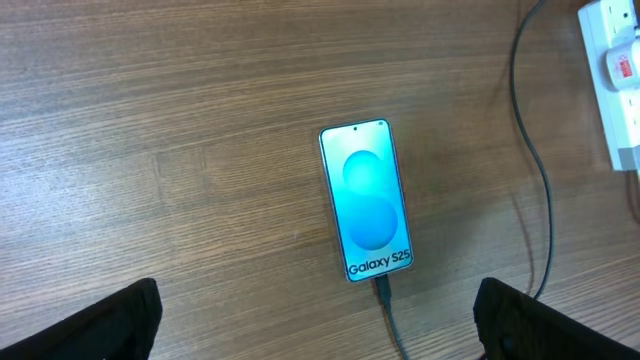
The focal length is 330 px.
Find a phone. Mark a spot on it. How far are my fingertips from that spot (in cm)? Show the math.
Where the fingertips would meet: pixel (317, 295), depth ~ 9.5 cm
Phone: pixel (356, 144), depth ~ 30.1 cm
Forward = object depth - fingertip depth = 30.1 - 9.5 = 20.6 cm
Right of the fingertips ~ 3.4 cm
Down from the fingertips ~ -6.7 cm
Distance = sqrt(forward**2 + right**2 + down**2) = sqrt(20.6**2 + 3.4**2 + (-6.7)**2) = 21.9 cm
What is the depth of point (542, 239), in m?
0.374
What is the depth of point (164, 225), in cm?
26.7
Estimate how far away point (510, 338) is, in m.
0.080
